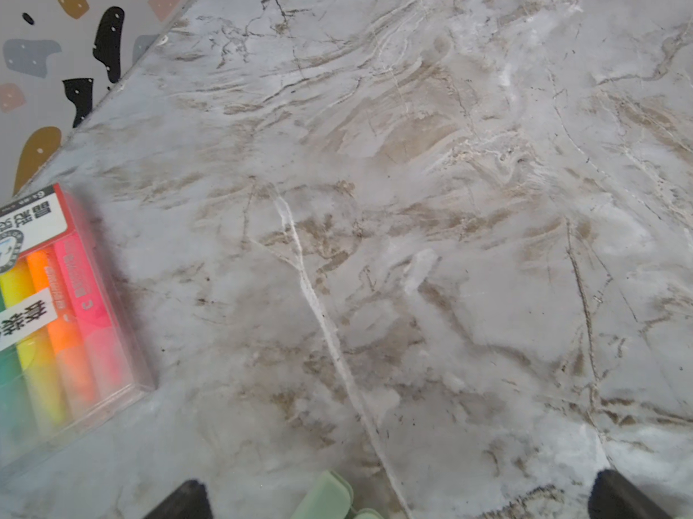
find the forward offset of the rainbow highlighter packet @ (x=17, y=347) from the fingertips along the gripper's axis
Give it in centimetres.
9 cm.
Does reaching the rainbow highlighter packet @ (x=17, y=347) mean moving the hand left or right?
Left.
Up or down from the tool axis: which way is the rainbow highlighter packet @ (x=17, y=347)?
Down.
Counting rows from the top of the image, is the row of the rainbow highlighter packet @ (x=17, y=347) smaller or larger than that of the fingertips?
Smaller.
